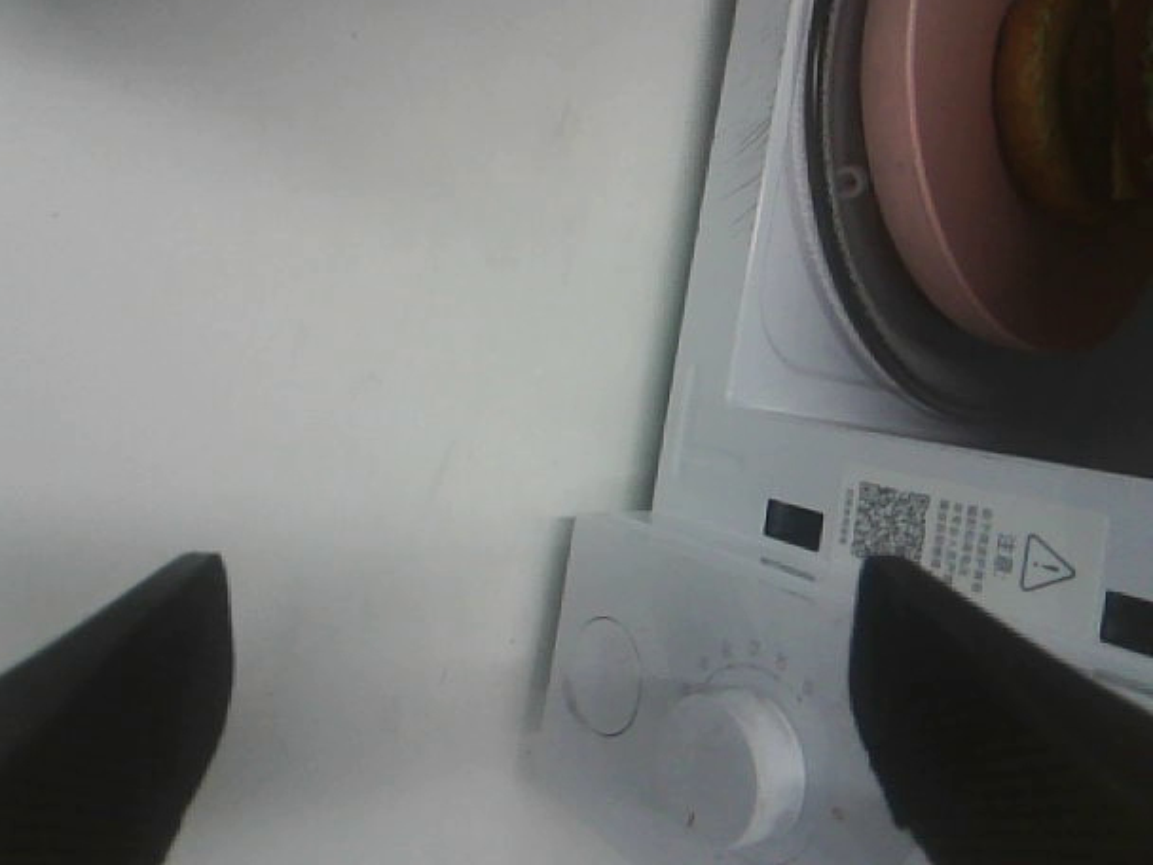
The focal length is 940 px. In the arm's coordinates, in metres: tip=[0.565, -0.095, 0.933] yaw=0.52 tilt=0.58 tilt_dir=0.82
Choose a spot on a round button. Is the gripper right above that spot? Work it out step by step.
Round button: at (603, 672)
Going straight down, the gripper lands at: (191, 375)
Offset right in the picture ≈ 0.113 m
Offset up in the picture ≈ -0.101 m
Picture right, in the arm's axes = (cos(yaw), sin(yaw)) = (cos(0.52), sin(0.52)) = (0.868, 0.497)
Picture up, in the arm's axes = (-sin(yaw), cos(yaw)) = (-0.497, 0.868)
Move = offset right × picture right + offset up × picture up = 0.113 × (0.868, 0.497) + (-0.101) × (-0.497, 0.868) = (0.148, -0.032) m
Target = tip + move = (0.565, -0.095) + (0.148, -0.032) = (0.713, -0.127) m
Length of the move = √(0.148² + (-0.032)²) = 0.151 m
Lined up (within 0.02 m)? 0.151 ≥ 0.02, so no
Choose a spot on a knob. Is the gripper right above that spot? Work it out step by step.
Knob: at (736, 759)
Going straight down, the gripper lands at: (191, 375)
Offset right in the picture ≈ 0.097 m
Offset up in the picture ≈ -0.086 m
Picture right, in the arm's axes = (cos(yaw), sin(yaw)) = (cos(0.52), sin(0.52)) = (0.868, 0.497)
Picture up, in the arm's axes = (-sin(yaw), cos(yaw)) = (-0.497, 0.868)
Move = offset right × picture right + offset up × picture up = 0.097 × (0.868, 0.497) + (-0.086) × (-0.497, 0.868) = (0.127, -0.026) m
Target = tip + move = (0.565, -0.095) + (0.127, -0.026) = (0.692, -0.121) m
Length of the move = √(0.127² + (-0.026)²) = 0.130 m
Lined up (within 0.02 m)? 0.130 ≥ 0.02, so no
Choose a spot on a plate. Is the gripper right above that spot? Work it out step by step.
Plate: at (943, 162)
Going straight down, the gripper lands at: (191, 375)
Offset right in the picture ≈ 0.270 m
Offset up in the picture ≈ 0.065 m
Picture right, in the arm's axes = (cos(yaw), sin(yaw)) = (cos(0.52), sin(0.52)) = (0.868, 0.497)
Picture up, in the arm's axes = (-sin(yaw), cos(yaw)) = (-0.497, 0.868)
Move = offset right × picture right + offset up × picture up = 0.270 × (0.868, 0.497) + 0.065 × (-0.497, 0.868) = (0.202, 0.191) m
Target = tip + move = (0.565, -0.095) + (0.202, 0.191) = (0.767, 0.096) m
Length of the move = √(0.202² + 0.191²) = 0.278 m
Lined up (within 0.02 m)? 0.278 ≥ 0.02, so no
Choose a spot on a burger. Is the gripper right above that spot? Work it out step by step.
Burger: at (1078, 52)
Going straight down, the gripper lands at: (191, 375)
Offset right in the picture ≈ 0.315 m
Offset up in the picture ≈ 0.105 m
Picture right, in the arm's axes = (cos(yaw), sin(yaw)) = (cos(0.52), sin(0.52)) = (0.868, 0.497)
Picture up, in the arm's axes = (-sin(yaw), cos(yaw)) = (-0.497, 0.868)
Move = offset right × picture right + offset up × picture up = 0.315 × (0.868, 0.497) + 0.105 × (-0.497, 0.868) = (0.221, 0.248) m
Target = tip + move = (0.565, -0.095) + (0.221, 0.248) = (0.786, 0.153) m
Length of the move = √(0.221² + 0.248²) = 0.332 m
Lined up (within 0.02 m)? 0.332 ≥ 0.02, so no
